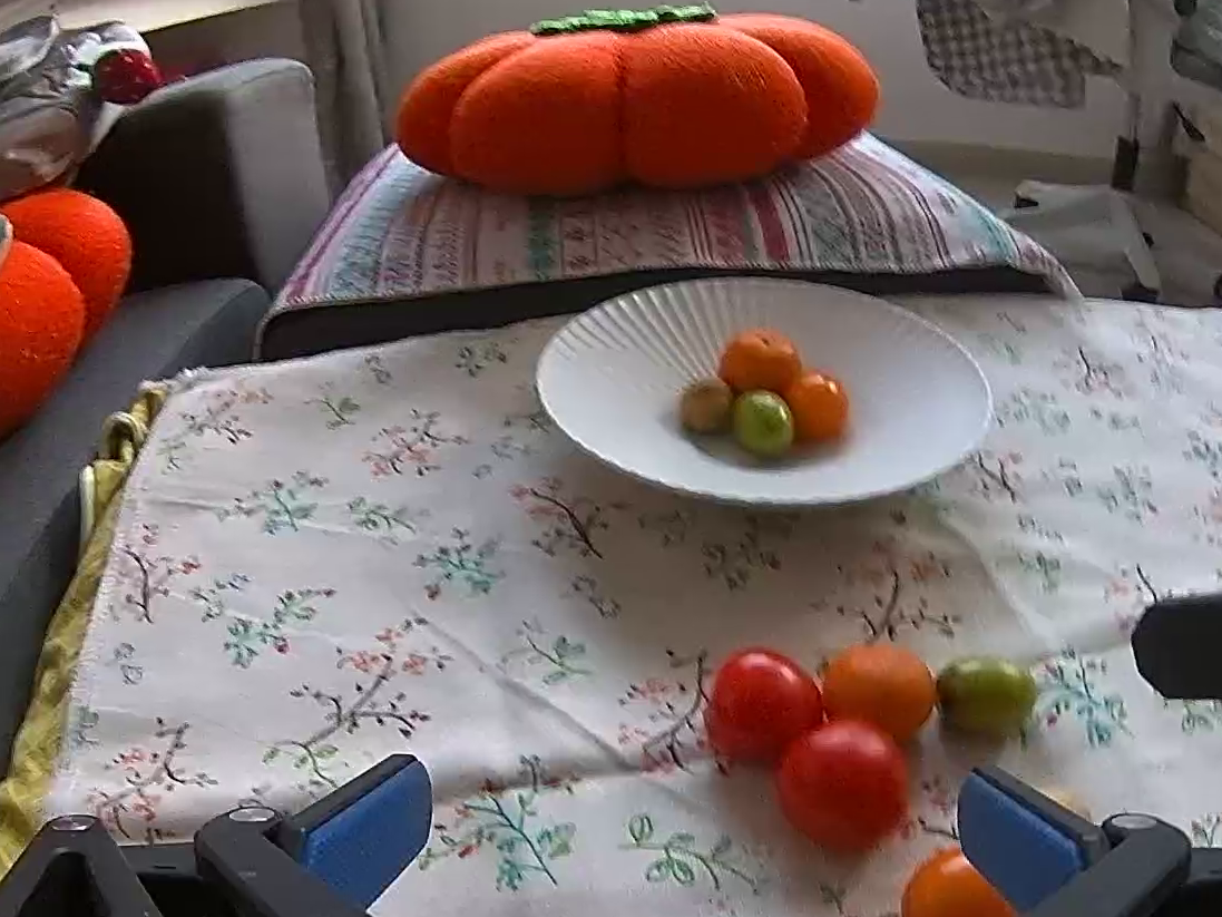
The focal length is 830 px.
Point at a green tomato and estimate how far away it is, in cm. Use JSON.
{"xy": [988, 696], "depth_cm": 26.0}
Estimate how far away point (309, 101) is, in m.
0.618
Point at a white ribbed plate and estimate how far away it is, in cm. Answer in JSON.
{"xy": [611, 379], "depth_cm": 39.8}
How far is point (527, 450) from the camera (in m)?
0.398
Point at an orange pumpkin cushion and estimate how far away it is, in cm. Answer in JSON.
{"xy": [673, 93], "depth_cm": 45.1}
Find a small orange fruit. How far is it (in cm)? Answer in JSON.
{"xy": [883, 686], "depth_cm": 25.7}
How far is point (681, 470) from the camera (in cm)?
35.1
